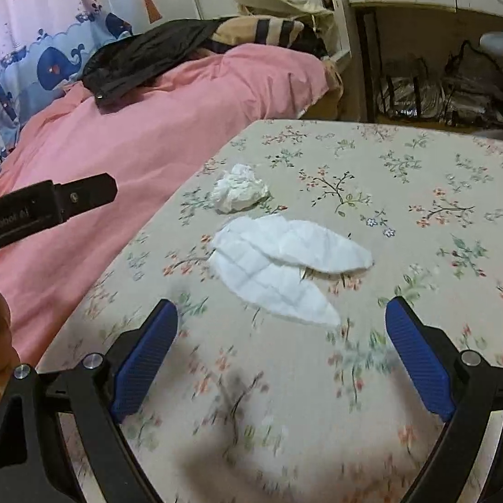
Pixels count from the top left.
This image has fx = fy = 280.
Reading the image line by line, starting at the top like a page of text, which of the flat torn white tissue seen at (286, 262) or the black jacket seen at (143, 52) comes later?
The flat torn white tissue.
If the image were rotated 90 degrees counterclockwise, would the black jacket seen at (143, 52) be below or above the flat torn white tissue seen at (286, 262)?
Below.
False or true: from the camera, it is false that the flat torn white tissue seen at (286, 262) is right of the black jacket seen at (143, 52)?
False.
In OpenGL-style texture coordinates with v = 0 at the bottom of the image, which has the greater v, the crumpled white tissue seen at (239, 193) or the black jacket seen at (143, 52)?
The black jacket.
